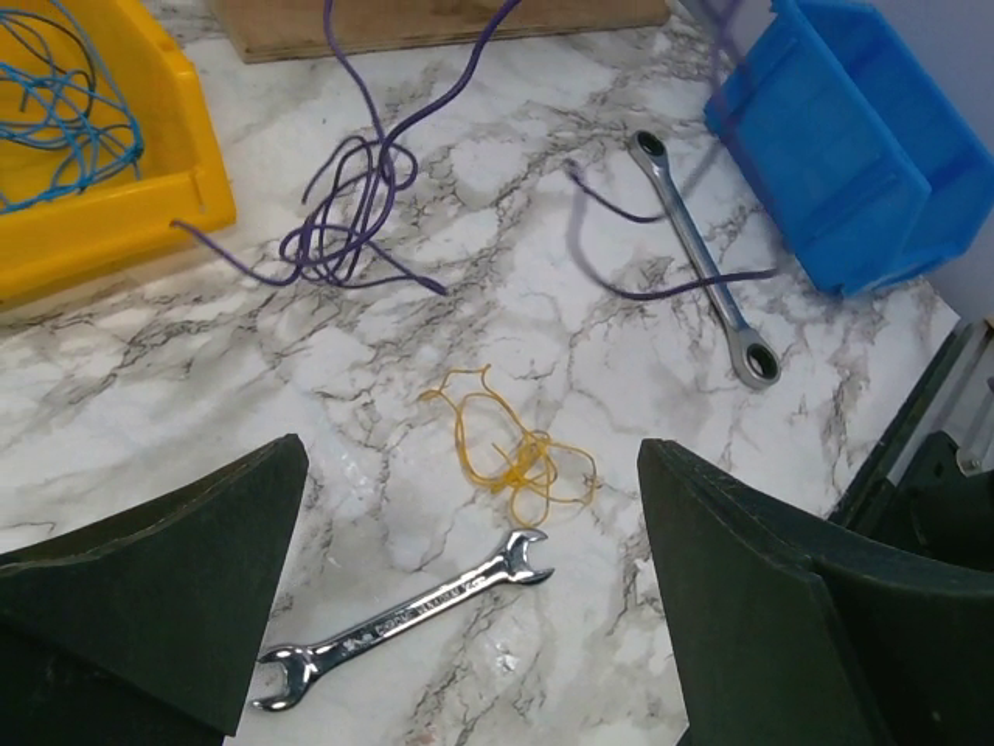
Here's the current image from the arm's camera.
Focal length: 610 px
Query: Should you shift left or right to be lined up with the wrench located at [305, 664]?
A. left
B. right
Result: A
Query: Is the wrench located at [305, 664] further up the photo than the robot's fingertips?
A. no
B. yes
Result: A
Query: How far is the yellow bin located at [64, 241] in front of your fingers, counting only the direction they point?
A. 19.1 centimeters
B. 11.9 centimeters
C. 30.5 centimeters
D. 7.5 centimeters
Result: B
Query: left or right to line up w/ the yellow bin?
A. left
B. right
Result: A
